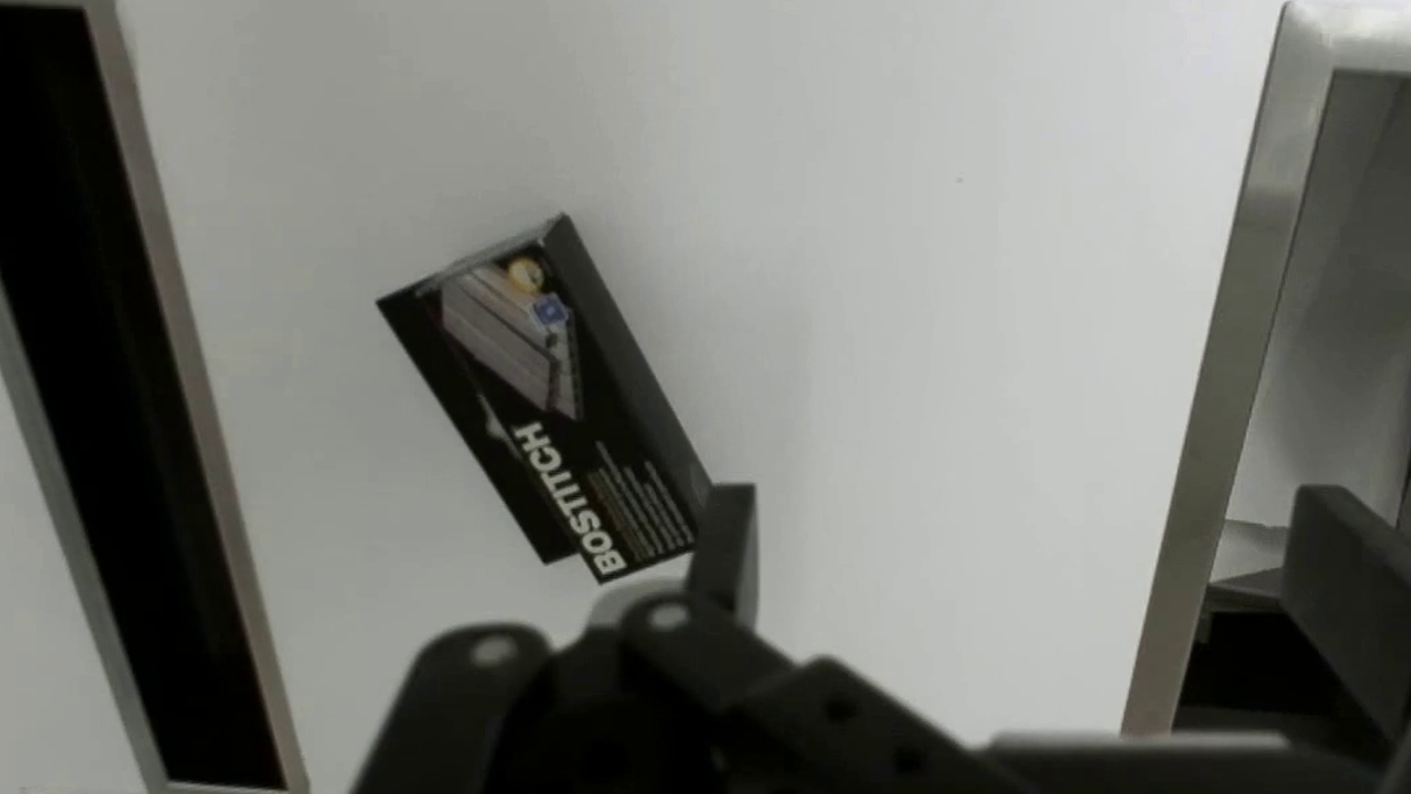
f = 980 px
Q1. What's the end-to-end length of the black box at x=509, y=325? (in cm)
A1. 11.1 centimeters or so.

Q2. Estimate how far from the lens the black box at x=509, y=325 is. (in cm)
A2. 28.5 centimeters or so.

